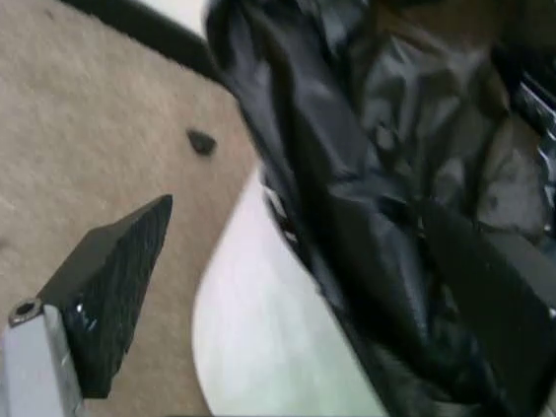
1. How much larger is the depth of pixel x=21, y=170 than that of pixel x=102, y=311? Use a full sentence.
Pixel x=21, y=170 is more remote from the camera than pixel x=102, y=311 by 0.255m.
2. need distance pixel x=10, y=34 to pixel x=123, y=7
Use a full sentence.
The distance separating pixel x=10, y=34 and pixel x=123, y=7 is roughly 0.146m.
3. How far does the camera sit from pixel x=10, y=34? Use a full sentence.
From the viewpoint of this photo, pixel x=10, y=34 is 0.392m away.
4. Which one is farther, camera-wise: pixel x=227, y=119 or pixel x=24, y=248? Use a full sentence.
Of pixel x=227, y=119 and pixel x=24, y=248, the one with the larger depth is pixel x=227, y=119.
